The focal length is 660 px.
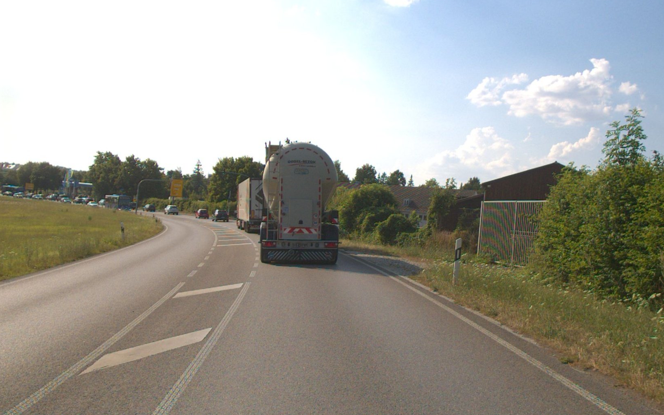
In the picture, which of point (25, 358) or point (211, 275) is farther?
point (211, 275)

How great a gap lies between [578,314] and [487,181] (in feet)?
174

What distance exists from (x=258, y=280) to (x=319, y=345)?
25.9 feet

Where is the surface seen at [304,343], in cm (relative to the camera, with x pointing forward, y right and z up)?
(807, -33, -159)

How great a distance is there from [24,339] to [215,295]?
4.62 meters

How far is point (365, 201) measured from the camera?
4164 cm

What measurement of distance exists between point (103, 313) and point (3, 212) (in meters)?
66.7

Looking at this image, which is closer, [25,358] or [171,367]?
[171,367]

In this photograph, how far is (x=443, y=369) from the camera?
21.8 feet

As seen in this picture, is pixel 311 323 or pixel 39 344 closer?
pixel 39 344

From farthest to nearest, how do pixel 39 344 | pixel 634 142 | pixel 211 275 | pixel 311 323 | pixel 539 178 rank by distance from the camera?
pixel 539 178
pixel 211 275
pixel 634 142
pixel 311 323
pixel 39 344

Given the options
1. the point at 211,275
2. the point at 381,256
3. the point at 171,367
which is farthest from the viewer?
the point at 381,256

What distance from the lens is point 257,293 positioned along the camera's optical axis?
13.0 m

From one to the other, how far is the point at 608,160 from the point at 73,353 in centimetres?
1163

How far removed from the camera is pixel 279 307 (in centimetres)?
1115

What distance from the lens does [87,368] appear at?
656cm

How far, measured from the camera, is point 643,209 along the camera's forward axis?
1199 centimetres

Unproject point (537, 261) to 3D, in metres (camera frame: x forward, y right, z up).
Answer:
(16.92, 5.31, -1.34)

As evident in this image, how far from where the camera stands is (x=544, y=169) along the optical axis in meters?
59.9

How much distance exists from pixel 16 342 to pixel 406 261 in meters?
17.7

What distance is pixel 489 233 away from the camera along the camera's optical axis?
90.7 ft

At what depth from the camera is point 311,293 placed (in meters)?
13.2

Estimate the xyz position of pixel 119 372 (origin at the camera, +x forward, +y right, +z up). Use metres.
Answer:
(6.47, -2.09, -1.54)
